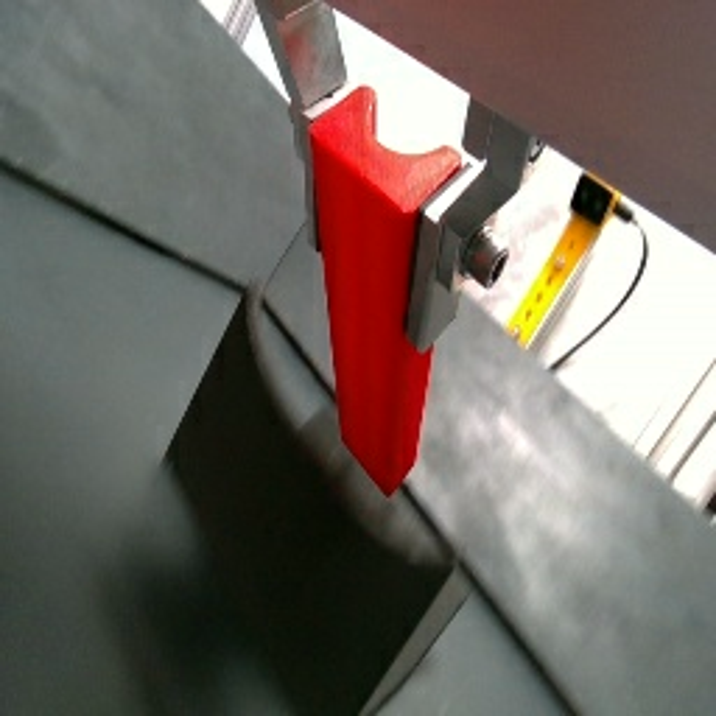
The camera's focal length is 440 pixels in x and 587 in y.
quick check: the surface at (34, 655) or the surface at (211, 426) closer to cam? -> the surface at (34, 655)
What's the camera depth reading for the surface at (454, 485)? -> It's about 0.382 m away.
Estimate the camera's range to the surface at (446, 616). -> Approximately 0.218 m.
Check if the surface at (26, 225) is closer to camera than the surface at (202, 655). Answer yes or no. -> no
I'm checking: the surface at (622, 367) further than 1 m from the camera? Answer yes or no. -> no
